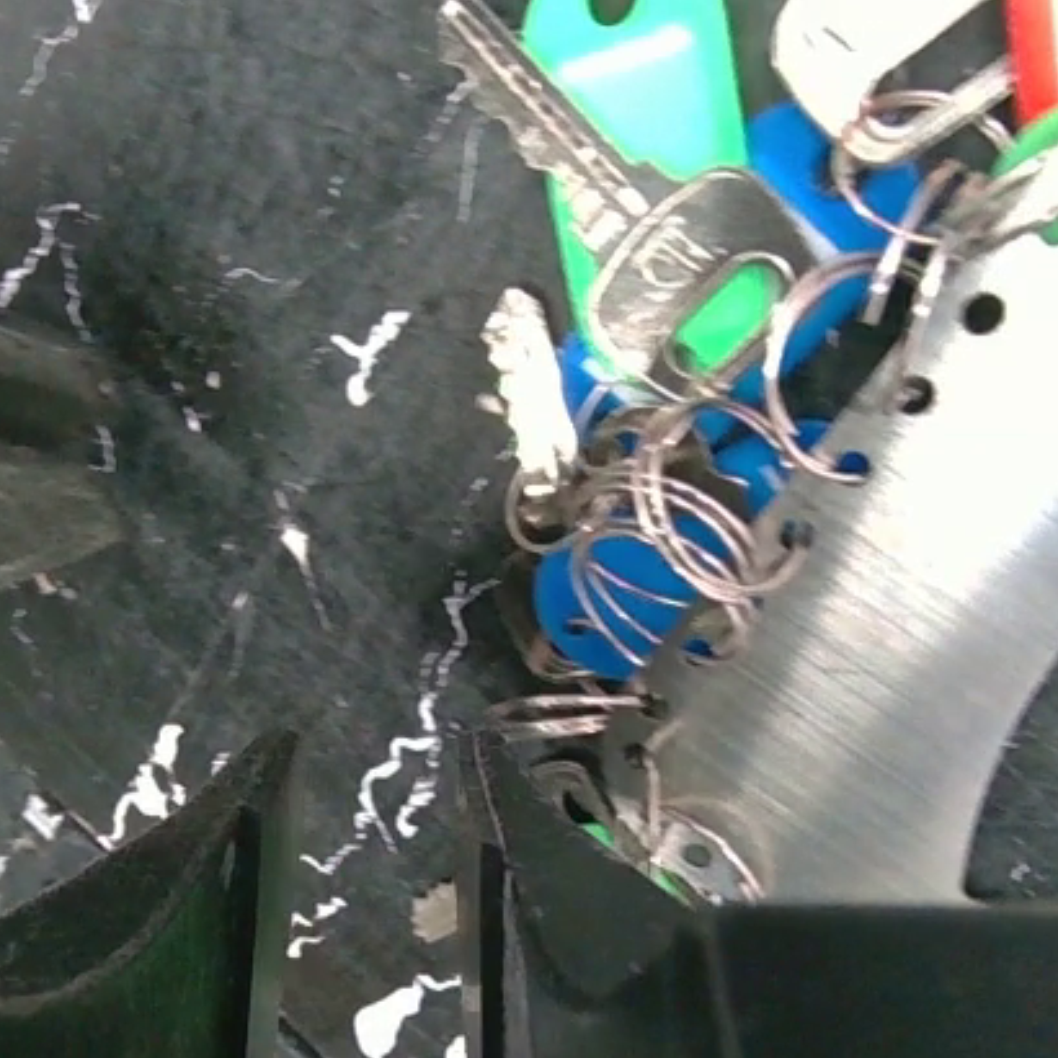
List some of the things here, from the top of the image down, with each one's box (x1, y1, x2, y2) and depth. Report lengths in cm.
- blue key tag: [532, 421, 828, 681]; 14.6 cm
- metal key ring: [503, 472, 563, 555]; 15.4 cm

